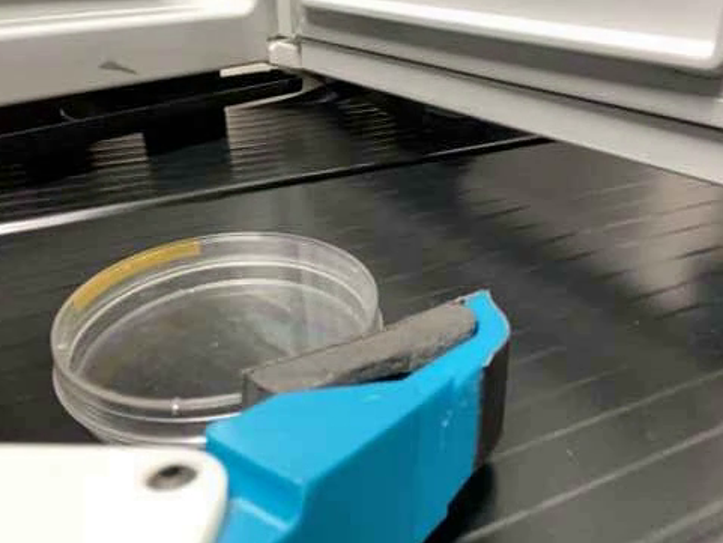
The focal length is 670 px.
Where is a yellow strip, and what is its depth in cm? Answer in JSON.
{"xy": [182, 250], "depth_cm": 23.4}
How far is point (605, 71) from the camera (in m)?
0.263
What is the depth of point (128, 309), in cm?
21.7
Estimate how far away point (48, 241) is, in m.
0.293
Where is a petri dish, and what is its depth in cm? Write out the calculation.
Location: (155, 340)
Endpoints: (69, 412), (325, 244)
Size in the image = √((325 − 69)² + (412 − 244)²) = 306 px
Actual size ≈ 9.5 cm
Depth = focal length × actual size / size in the image = 670 × 9.5 / 306 = 20.8 cm
